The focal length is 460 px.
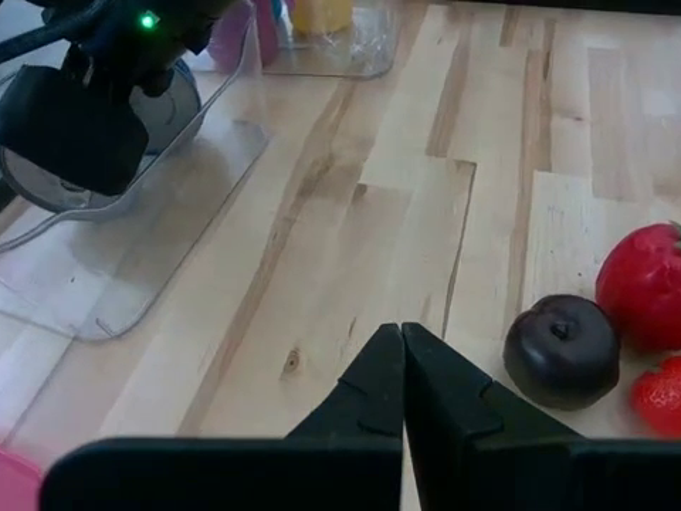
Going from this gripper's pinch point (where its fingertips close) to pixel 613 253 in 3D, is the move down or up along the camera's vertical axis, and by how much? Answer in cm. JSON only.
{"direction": "up", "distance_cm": 2.1}

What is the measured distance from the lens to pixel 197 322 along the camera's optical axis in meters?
0.297

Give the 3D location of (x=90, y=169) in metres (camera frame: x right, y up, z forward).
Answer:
(-0.126, 0.043, 0.236)

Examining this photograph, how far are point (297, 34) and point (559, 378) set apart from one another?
0.427m

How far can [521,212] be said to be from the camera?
1.083 feet

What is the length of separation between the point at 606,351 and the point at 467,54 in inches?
13.95

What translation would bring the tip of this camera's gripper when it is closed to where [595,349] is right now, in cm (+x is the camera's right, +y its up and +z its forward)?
(10.8, -2.5, 10.6)

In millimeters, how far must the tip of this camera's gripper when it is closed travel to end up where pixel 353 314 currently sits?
183

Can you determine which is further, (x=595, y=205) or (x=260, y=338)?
(x=595, y=205)

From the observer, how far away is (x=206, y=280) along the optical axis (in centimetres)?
31.7

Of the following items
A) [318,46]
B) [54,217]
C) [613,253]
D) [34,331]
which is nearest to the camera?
[613,253]

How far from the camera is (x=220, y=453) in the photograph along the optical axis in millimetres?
35

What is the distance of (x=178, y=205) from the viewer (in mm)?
365

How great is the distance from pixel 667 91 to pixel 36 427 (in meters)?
0.547

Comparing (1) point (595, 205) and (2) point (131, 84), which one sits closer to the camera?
(2) point (131, 84)

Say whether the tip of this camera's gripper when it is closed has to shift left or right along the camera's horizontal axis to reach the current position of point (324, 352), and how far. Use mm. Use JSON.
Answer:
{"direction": "left", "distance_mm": 24}

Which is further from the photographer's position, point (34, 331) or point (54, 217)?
point (54, 217)

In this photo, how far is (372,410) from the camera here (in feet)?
0.211

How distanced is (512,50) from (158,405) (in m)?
0.452

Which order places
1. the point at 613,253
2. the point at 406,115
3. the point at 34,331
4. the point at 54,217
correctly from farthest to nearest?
the point at 406,115, the point at 54,217, the point at 34,331, the point at 613,253

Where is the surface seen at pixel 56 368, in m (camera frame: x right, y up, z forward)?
(-0.174, -0.069, 0.286)

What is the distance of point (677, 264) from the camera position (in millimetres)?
221

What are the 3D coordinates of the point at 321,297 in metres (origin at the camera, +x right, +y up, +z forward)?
(-0.012, -0.027, 0.301)

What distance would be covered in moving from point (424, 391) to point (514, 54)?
471mm

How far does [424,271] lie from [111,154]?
0.642ft

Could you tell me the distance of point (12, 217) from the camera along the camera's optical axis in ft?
1.216

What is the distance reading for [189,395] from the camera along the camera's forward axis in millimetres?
267
